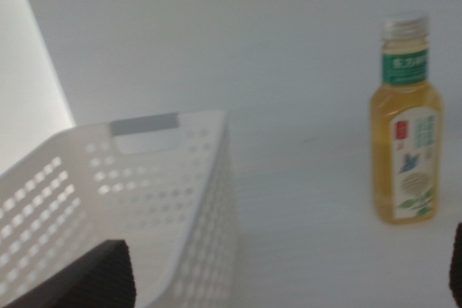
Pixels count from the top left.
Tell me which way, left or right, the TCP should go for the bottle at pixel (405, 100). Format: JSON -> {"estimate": "right"}
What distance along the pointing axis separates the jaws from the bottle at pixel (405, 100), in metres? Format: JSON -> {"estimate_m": 0.262}
